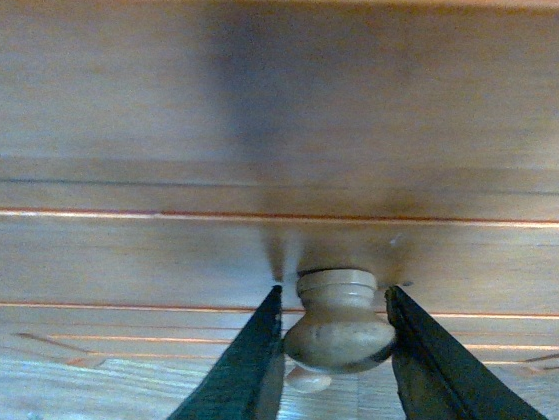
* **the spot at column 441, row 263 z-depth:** 3.3 in.
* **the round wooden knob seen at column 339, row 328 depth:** 3.2 in.
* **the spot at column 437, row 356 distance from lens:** 2.8 in.
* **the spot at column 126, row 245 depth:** 3.0 in.
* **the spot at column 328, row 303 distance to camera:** 3.3 in.
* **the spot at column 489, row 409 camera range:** 2.4 in.
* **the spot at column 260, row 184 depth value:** 2.4 in.
